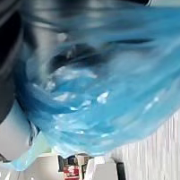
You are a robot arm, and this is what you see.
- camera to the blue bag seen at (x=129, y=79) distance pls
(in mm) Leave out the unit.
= 91
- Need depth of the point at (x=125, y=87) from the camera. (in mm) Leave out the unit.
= 93
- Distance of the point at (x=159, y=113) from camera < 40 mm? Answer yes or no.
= No.
